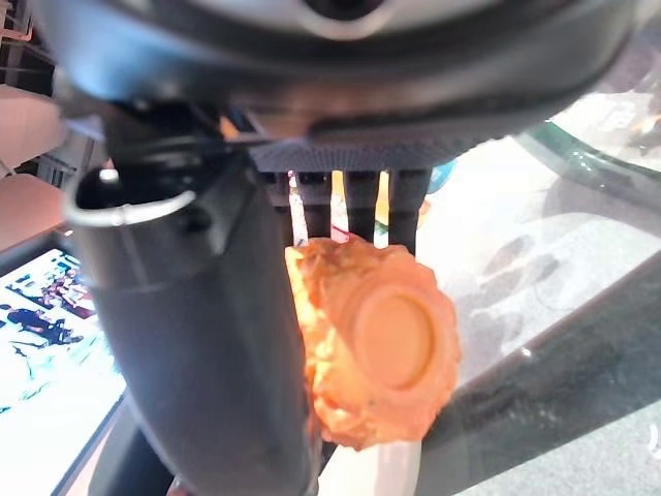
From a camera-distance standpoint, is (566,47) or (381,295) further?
(381,295)

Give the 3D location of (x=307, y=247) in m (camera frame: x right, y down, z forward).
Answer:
(-0.009, -0.004, 0.125)

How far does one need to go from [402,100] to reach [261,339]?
50mm

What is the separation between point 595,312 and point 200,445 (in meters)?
0.254

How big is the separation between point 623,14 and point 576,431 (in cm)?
22.5

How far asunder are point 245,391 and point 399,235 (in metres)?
0.092

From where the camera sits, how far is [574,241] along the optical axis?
0.257m

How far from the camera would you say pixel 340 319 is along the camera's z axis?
0.104 metres

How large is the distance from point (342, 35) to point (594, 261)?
0.276 m

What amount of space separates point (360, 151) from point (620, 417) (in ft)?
0.703

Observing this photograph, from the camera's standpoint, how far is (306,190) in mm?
144

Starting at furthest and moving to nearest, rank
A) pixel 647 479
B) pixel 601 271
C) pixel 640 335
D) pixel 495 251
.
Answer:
pixel 495 251 > pixel 601 271 > pixel 640 335 > pixel 647 479

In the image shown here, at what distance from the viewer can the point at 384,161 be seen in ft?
0.243

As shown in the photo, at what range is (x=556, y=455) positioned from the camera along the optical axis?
189 mm

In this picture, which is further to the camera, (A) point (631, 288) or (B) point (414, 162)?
(A) point (631, 288)

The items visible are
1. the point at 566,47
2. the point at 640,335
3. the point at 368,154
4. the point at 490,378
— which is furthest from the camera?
the point at 490,378

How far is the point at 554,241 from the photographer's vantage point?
27.4 cm

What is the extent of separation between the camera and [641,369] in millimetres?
170

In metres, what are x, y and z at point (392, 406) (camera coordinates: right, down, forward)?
(0.021, 0.049, 0.102)

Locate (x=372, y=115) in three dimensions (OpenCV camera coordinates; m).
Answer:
(0.007, -0.023, 0.050)

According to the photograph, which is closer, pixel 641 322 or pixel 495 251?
pixel 641 322

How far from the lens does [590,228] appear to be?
0.825 feet

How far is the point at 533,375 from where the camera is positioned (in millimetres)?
229
